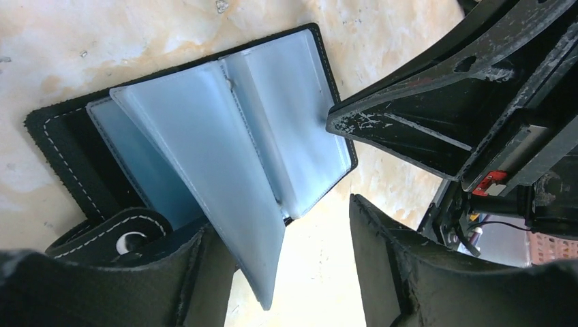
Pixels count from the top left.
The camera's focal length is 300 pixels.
the depth at the point at (249,207)? Answer: 130 mm
Please tell me the depth of the point at (444,80) as seen from the camera. Answer: 129 mm
From this vantage point, how far off is the point at (300,72)? Answer: 171 mm
Between the point at (545,94) and the point at (434,234), which is further from where the shot was taken? Answer: the point at (434,234)
